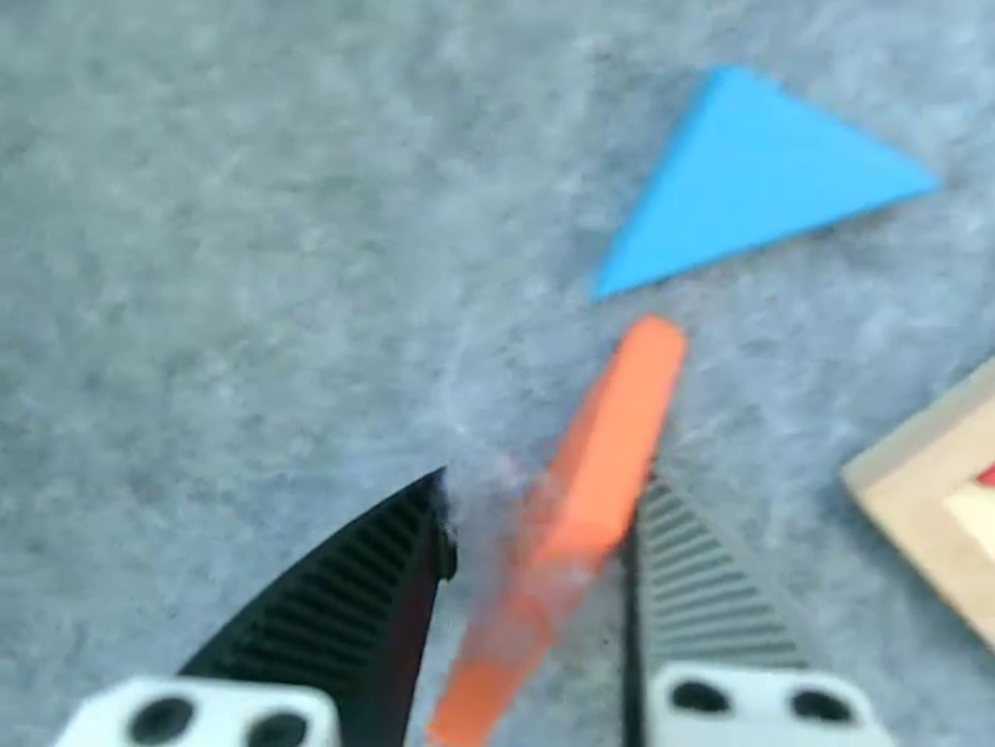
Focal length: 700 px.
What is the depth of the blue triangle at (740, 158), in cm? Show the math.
Real span ≈ 2.2 cm
Endpoints: (713, 73), (768, 242)
Span in pixels = √((768 − 713)² + (242 − 73)²) = 178 px
Depth = focal length × real span ÷ span in pixels = 700 × 2.2 ÷ 178 = 8.7 cm
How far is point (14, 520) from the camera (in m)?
0.128
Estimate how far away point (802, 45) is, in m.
0.093
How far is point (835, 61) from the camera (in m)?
0.093
